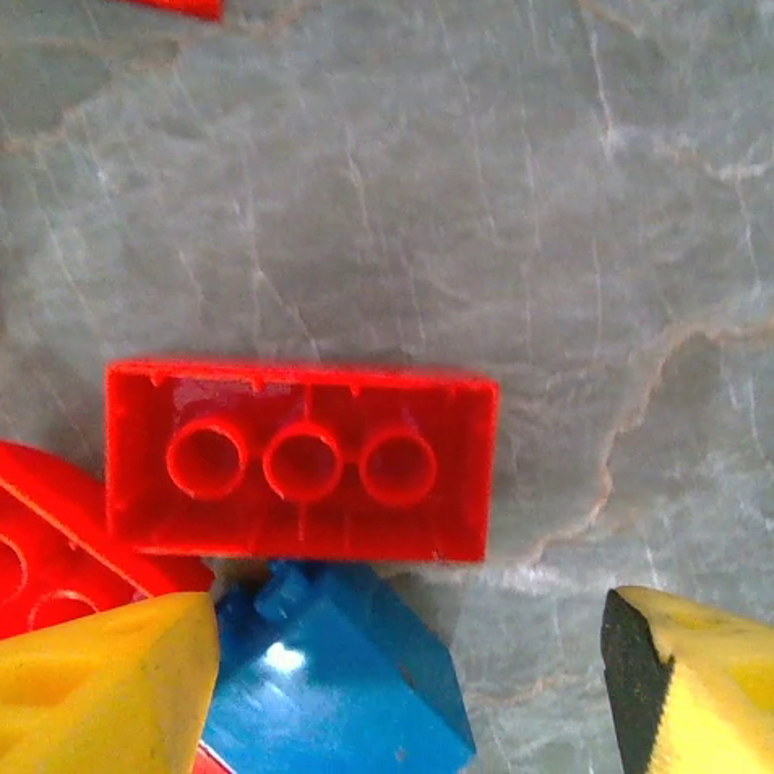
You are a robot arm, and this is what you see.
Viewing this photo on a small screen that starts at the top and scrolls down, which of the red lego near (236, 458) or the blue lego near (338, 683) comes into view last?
the blue lego
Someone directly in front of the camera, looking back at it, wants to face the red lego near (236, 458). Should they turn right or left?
right
